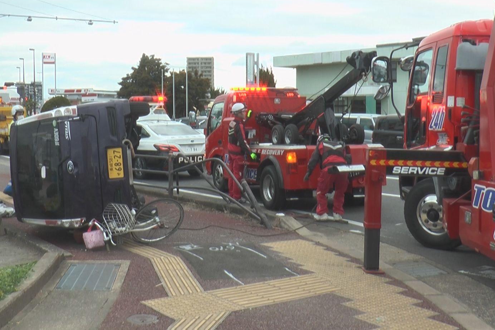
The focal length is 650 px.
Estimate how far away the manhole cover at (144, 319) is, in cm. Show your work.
Endpoints: (126, 319), (158, 319)
True span ≈ 27.1 cm
Span in pixels = 158 - 126 = 32 px
Depth = focal length · true span / span in pixels = 650 · 27.1 / 32 = 550.5 cm
